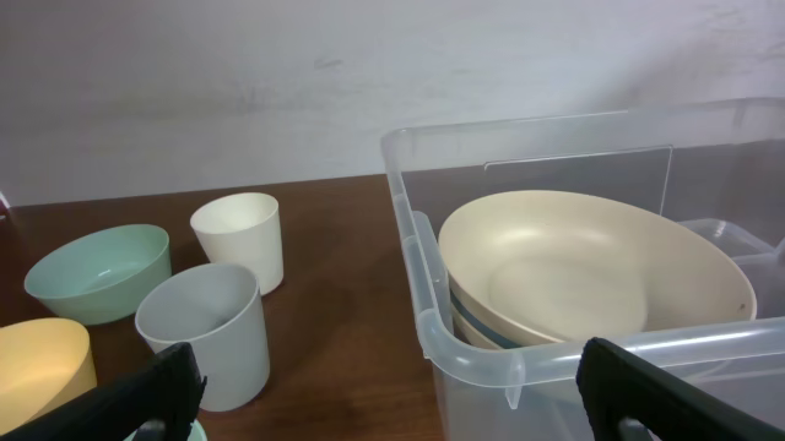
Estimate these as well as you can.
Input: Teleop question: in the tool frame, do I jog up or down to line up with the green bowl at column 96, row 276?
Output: down
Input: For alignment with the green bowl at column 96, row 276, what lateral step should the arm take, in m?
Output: 0.314 left
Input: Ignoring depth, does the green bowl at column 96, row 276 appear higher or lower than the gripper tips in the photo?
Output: higher
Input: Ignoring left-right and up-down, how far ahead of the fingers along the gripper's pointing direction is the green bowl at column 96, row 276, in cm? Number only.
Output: 27.5
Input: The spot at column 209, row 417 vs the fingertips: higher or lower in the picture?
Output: lower
